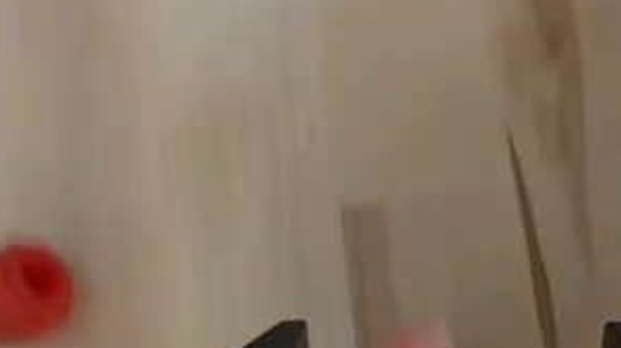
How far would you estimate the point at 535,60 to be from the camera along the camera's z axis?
0.184 meters

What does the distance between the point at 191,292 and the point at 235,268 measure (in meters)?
0.013

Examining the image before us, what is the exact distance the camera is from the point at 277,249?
179 mm

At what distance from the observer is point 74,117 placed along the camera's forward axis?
19.5 cm

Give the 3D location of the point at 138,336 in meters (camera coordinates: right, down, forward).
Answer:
(-0.043, 0.041, 0.178)

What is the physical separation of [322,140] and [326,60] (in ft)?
0.074

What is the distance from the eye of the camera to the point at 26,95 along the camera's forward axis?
0.199 m

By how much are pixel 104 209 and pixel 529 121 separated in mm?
115

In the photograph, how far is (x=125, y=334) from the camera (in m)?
0.178

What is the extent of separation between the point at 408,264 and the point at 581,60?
7.5 cm

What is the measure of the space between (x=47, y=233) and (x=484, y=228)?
0.373 ft

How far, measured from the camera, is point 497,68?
0.605ft

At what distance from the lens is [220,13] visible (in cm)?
19.6

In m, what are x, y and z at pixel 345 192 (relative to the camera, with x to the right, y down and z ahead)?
(0.010, 0.005, 0.180)

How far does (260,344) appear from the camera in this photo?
0.311ft

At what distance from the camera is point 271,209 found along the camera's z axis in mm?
182

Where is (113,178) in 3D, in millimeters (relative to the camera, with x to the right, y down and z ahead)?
(-51, 2, 189)

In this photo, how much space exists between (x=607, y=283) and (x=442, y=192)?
49mm
